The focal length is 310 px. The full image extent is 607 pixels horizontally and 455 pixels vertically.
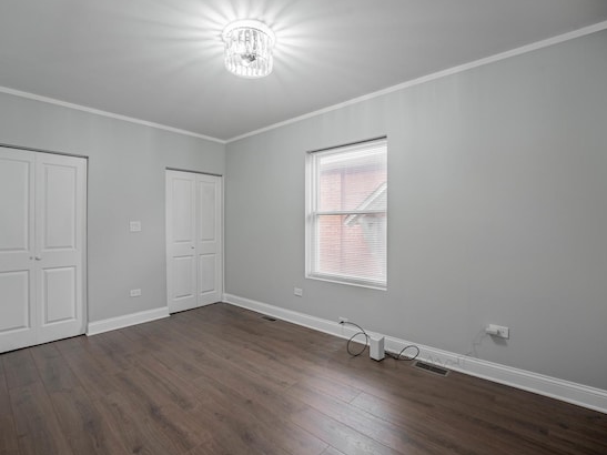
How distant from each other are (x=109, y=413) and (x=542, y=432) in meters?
2.90

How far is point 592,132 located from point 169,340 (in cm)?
432

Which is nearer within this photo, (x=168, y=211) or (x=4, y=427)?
(x=4, y=427)

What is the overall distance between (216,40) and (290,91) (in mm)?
1037

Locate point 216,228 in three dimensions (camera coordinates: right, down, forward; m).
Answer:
(-1.45, 0.00, 5.12)

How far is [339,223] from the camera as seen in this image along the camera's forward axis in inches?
148

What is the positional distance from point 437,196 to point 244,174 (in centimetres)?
294

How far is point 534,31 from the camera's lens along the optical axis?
225 centimetres

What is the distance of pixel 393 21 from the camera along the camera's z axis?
213 centimetres

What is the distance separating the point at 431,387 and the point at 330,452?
3.65 feet

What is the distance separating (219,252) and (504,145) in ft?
13.7

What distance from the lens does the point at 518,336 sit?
250 centimetres

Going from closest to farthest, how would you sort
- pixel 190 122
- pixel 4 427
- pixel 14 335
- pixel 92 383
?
pixel 4 427, pixel 92 383, pixel 14 335, pixel 190 122

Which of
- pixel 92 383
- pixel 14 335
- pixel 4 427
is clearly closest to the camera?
pixel 4 427

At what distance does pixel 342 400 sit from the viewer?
2350mm

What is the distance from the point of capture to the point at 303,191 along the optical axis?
4021mm

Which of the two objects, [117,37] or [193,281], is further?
[193,281]

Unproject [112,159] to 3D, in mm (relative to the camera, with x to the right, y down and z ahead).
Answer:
(-2428, -871, 3874)

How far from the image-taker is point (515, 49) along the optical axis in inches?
97.3

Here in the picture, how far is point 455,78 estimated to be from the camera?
2781 millimetres

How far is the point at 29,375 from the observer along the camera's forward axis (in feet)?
8.92

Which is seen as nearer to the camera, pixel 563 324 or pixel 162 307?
pixel 563 324

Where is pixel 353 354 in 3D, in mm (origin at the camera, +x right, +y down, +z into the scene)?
(508, 1295, 3158)
